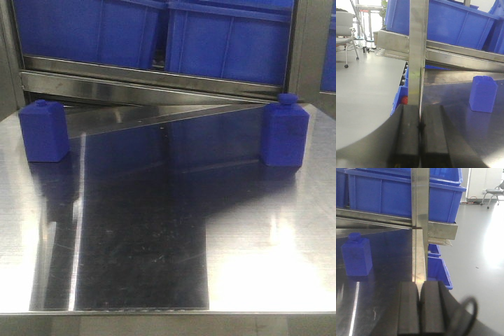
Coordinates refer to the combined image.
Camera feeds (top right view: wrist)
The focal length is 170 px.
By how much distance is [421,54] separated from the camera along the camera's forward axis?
63.2 cm

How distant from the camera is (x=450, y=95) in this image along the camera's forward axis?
451 millimetres

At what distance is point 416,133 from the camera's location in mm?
87

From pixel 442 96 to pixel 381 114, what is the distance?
1.361 m

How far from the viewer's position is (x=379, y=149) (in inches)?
2.66

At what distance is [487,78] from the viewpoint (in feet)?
1.278

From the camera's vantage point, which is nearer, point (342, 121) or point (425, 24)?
point (425, 24)

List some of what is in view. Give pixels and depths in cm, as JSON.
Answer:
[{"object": "office chair", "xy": [338, 31], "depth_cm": 296.1}]

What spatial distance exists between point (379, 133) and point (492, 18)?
2.511 ft

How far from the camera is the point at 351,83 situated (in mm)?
2307

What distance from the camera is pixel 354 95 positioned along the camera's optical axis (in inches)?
79.46

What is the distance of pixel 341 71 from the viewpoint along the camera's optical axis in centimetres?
267.0

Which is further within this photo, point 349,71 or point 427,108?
point 349,71

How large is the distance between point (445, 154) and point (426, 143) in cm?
1.1

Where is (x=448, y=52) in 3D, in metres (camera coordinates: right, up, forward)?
(0.115, 0.128, 0.686)

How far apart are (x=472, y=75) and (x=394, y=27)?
0.358 m

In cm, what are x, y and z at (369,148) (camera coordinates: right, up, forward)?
(-1.9, -2.5, 6.7)

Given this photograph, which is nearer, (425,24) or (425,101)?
(425,101)
